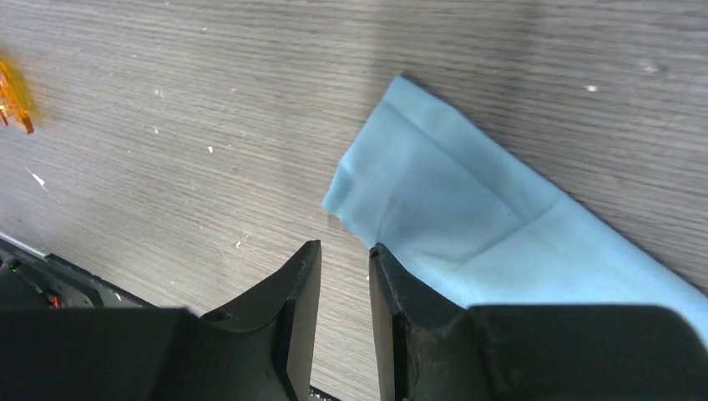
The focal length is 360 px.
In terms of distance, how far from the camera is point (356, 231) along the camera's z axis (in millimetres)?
153

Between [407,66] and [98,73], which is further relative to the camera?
[98,73]

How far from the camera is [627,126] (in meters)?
0.09

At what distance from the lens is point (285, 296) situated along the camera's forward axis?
3.41 inches

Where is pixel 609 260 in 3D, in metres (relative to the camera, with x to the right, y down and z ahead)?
(0.081, 0.017, 0.112)

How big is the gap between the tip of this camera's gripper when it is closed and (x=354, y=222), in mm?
12

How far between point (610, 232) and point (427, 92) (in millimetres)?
70

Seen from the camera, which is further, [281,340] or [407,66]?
[407,66]

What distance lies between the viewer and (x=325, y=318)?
0.664 feet

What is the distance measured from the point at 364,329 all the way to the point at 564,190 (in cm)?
12.3

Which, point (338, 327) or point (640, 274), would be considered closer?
point (640, 274)

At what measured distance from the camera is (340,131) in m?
0.13

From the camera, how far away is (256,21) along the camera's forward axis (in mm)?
124

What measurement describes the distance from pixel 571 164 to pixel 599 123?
0.01 metres

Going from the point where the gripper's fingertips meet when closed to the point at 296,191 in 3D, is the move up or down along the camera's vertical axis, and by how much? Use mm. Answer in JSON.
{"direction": "up", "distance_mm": 24}

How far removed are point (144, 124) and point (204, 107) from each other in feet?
0.15

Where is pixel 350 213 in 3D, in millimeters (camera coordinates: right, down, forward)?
(0, 3, 149)

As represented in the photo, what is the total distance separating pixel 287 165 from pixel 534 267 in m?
0.10

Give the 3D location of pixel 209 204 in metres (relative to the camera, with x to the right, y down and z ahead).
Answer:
(-0.075, 0.000, 0.192)

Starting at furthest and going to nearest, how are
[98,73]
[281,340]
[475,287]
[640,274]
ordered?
[98,73]
[475,287]
[640,274]
[281,340]

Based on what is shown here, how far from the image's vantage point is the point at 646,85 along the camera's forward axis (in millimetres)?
88

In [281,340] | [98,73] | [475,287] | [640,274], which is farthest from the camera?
[98,73]

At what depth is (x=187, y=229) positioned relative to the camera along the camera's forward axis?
8.48 inches

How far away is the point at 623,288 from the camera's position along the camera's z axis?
115 mm

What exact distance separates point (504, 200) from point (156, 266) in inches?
9.64

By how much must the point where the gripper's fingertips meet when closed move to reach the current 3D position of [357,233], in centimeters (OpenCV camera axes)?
(0.6, -0.6, 0.4)

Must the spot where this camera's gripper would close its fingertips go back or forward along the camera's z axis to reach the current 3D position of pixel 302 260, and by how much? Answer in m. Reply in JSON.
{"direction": "back", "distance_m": 0.031}
